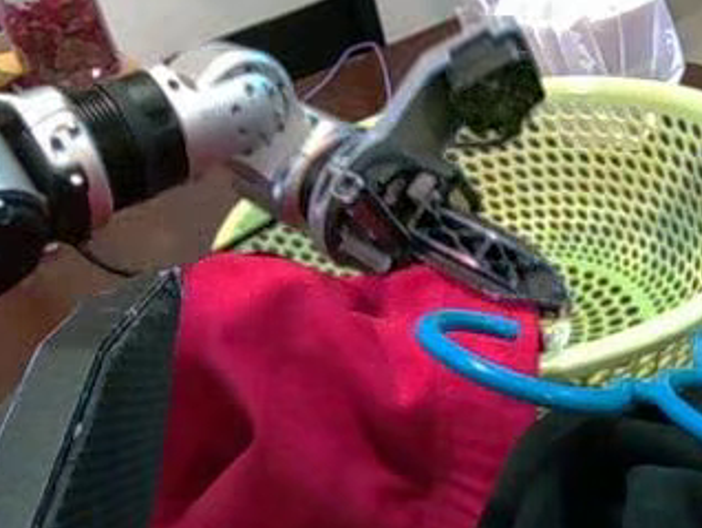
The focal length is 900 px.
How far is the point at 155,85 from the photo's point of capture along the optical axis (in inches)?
14.87

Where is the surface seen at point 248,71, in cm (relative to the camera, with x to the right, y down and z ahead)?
(-4.7, -8.7, 39.5)

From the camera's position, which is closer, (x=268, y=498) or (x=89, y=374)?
(x=89, y=374)

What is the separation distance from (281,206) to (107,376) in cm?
32.2

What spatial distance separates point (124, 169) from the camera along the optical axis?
1.199ft

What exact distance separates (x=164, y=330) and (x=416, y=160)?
289mm

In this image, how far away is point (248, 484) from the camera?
11.89 inches

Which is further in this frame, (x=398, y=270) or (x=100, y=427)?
(x=398, y=270)

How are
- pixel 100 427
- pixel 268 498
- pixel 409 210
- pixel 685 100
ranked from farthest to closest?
1. pixel 685 100
2. pixel 409 210
3. pixel 268 498
4. pixel 100 427

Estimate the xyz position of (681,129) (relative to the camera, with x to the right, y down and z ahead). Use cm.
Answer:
(19.3, -7.9, 51.1)

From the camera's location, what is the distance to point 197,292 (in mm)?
325

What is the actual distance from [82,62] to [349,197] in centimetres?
86.8

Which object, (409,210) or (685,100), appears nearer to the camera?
(409,210)

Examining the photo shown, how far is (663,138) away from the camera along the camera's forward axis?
52.5cm

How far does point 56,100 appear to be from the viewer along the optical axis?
14.27 inches

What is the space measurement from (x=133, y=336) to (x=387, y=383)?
0.235 metres

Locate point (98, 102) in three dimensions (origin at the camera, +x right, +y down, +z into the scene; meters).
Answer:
(-0.106, -0.068, 0.367)

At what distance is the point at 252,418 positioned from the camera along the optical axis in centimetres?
30.9

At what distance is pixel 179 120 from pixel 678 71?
471mm

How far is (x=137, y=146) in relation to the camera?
0.367 metres

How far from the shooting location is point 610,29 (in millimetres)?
658

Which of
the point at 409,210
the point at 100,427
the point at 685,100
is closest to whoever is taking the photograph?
the point at 100,427

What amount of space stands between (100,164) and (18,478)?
0.300m
